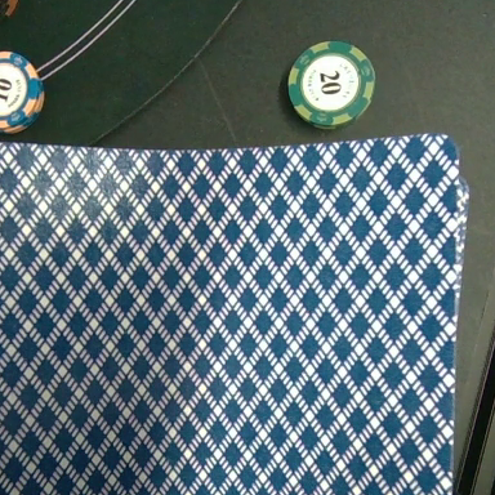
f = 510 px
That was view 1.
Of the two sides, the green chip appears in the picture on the right.
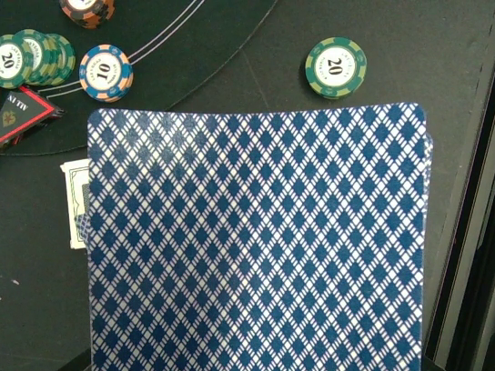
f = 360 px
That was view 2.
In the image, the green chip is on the right.
